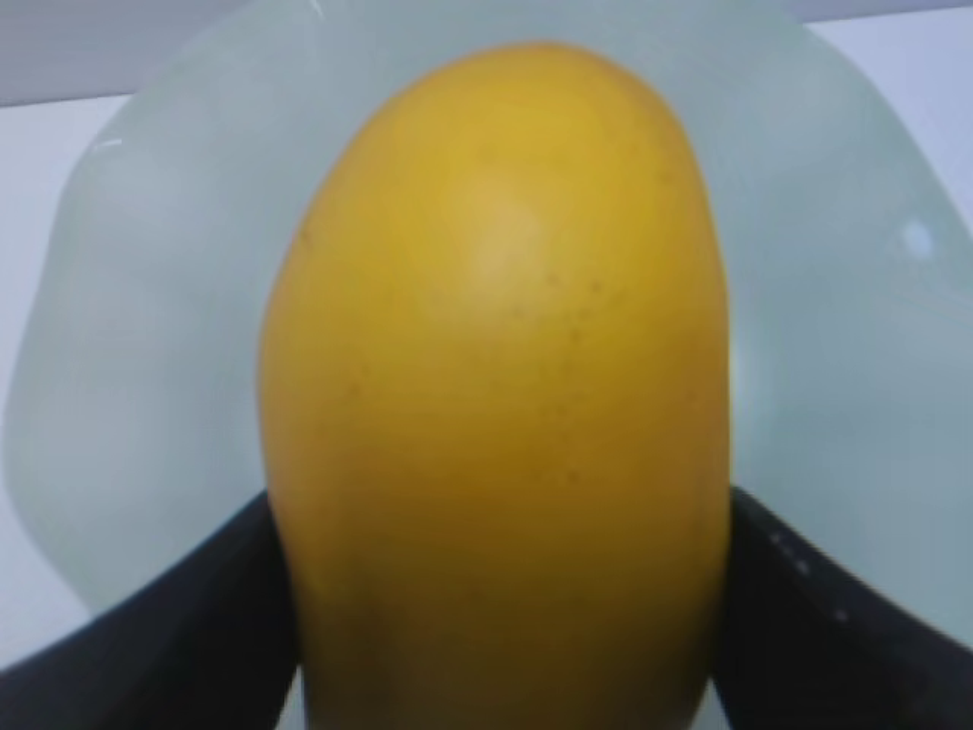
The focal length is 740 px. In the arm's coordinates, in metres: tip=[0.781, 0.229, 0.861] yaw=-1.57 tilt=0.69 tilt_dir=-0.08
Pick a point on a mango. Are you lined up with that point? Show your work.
Mango: at (493, 396)
Spot straight below the gripper: (507, 542)
Offset right in the picture ≈ -0.005 m
Offset up in the picture ≈ 0.012 m
Picture right, in the arm's axes = (cos(yaw), sin(yaw)) = (cos(-1.57), sin(-1.57)) = (0.001, -1.000)
Picture up, in the arm's axes = (-sin(yaw), cos(yaw)) = (1.000, 0.001)
Move = offset right · picture right + offset up · picture up = -0.005 · (0.001, -1.000) + 0.012 · (1.000, 0.001) = (0.012, 0.005) m
Target = tip + move = (0.781, 0.229) + (0.012, 0.005) = (0.793, 0.234) m
Length of the move = √(0.012² + 0.005²) = 0.013 m
Lined up (within 0.02 m)? 0.013 < 0.02, so yes
